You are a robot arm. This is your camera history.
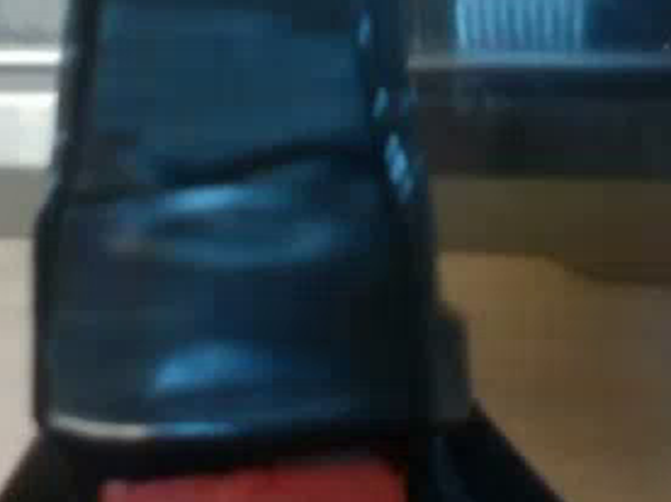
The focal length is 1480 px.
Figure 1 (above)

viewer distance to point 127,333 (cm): 9.4
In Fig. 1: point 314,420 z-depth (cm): 9.4
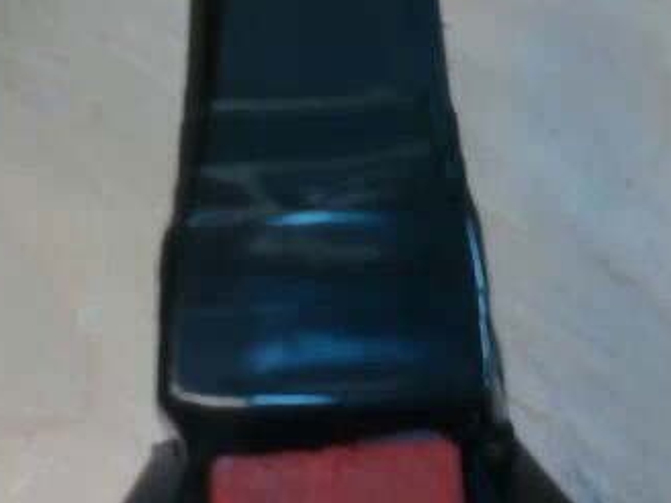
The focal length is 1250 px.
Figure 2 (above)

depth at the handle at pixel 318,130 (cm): 10.3
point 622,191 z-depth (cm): 21.7
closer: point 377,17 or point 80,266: point 377,17
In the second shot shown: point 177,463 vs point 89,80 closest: point 177,463
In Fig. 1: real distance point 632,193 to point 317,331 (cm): 12.3
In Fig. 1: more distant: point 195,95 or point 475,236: point 475,236
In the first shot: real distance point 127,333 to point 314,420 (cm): 1.3
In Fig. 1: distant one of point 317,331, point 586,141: point 586,141
